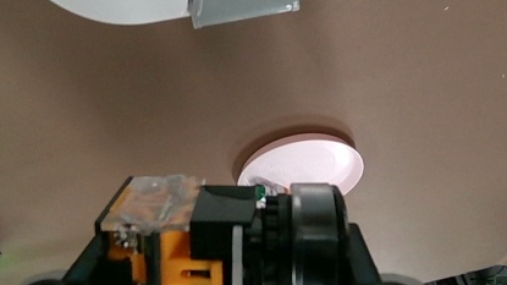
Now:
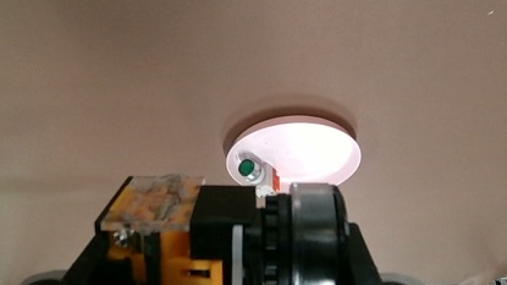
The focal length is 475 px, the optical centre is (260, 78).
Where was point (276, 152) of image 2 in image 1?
[283, 172]
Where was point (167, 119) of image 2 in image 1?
[175, 161]
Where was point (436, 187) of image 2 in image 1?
[445, 175]
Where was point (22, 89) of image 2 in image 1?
[37, 161]
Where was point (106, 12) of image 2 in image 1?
[97, 79]
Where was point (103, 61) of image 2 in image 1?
[104, 122]
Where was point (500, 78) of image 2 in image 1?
[474, 64]
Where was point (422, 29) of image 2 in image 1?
[386, 36]
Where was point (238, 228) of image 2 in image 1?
moved
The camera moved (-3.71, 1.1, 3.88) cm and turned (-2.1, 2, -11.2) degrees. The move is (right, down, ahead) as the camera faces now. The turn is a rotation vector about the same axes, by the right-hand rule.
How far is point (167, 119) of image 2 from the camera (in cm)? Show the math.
Match in image 1: (175, 161)
Lens distortion: small
Without the rotation = (175, 161) rotated by (2.1, -2, 11.2) degrees = (145, 124)
Disparity in x = 145 − 167 = -22 px
Pixels from centre = 145 − 260 = -115 px
Depth = (focal length × move right − pixels from centre × move ahead) ÷ disparity = (475 × (-3.71) − (-115) × 3.88) ÷ (-22) = (-1762.25 − (-446.2)) ÷ (-22) = -1316.05 ÷ (-22) = 59.8 cm
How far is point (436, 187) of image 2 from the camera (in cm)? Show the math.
Match in image 1: (445, 175)
Lens distortion: small
Without the rotation = (445, 175) rotated by (2.1, -2, 11.2) degrees = (405, 188)
Disparity in x = 405 − 436 = -31 px
Pixels from centre = 405 − 260 = 145 px
Depth = (focal length × move right − pixels from centre × move ahead) ÷ disparity = (475 × (-3.71) − 145 × 3.88) ÷ (-31) = (-1762.25 − 562.6) ÷ (-31) = -2324.85 ÷ (-31) = 75.0 cm
